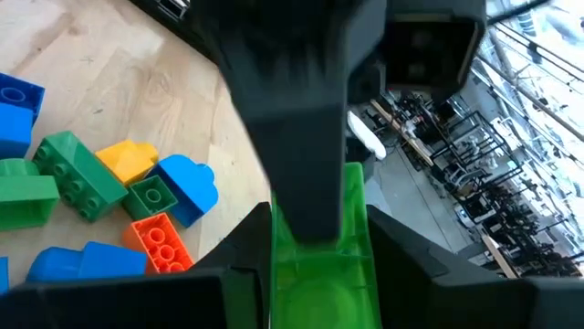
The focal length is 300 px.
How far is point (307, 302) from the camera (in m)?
0.082
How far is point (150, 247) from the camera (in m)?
0.227
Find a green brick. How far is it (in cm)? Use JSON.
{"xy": [92, 191], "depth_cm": 20.9}
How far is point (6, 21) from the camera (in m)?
0.270
